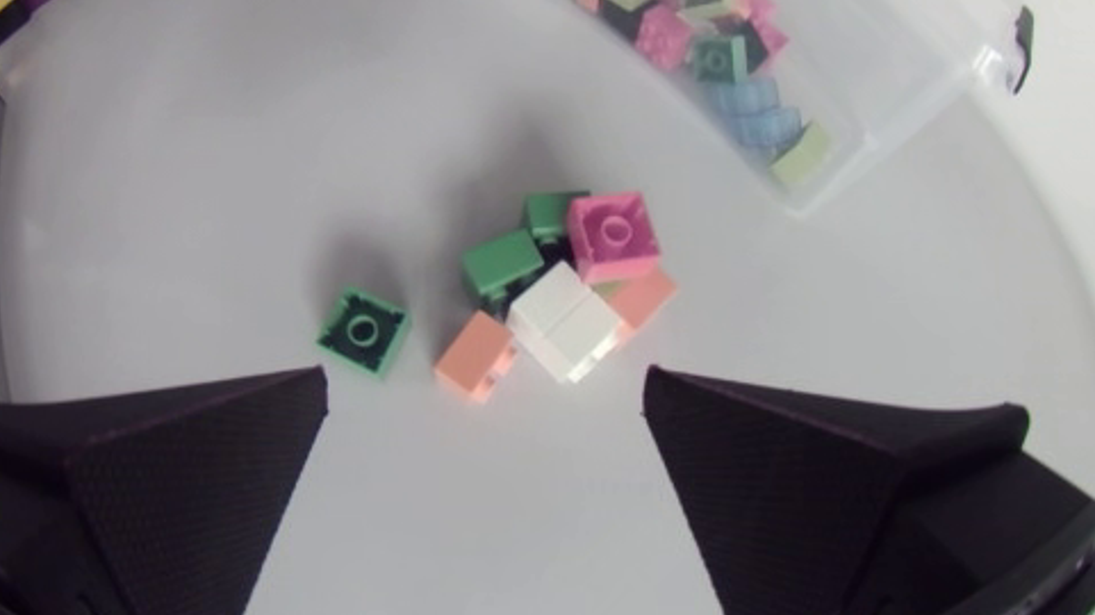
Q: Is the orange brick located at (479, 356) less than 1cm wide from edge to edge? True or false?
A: false
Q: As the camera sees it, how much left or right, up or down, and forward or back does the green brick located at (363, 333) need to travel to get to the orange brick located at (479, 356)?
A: 5.2cm right, 0.6cm down, 1.7cm back
